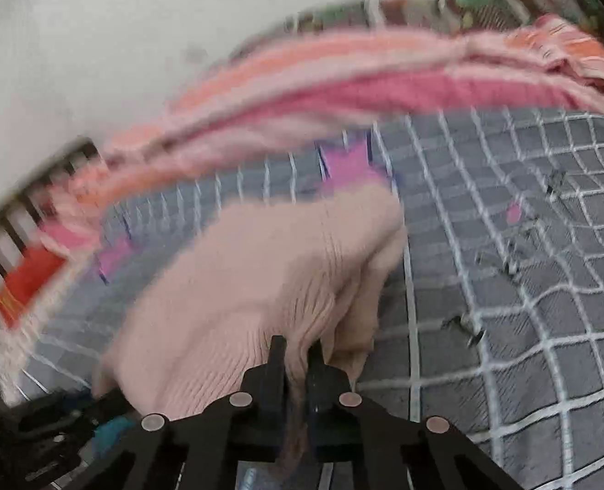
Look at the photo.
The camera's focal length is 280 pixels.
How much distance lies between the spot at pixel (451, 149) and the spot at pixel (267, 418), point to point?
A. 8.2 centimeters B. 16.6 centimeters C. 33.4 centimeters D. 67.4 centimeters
C.
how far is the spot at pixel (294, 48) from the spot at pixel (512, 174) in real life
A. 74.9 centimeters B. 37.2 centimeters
B.
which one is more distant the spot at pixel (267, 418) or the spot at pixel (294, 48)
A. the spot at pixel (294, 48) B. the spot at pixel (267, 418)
A.
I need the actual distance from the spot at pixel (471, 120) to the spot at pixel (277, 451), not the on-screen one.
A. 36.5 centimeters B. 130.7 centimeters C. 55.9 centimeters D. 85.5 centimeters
A.
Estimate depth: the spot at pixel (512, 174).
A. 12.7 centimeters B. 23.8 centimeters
B.
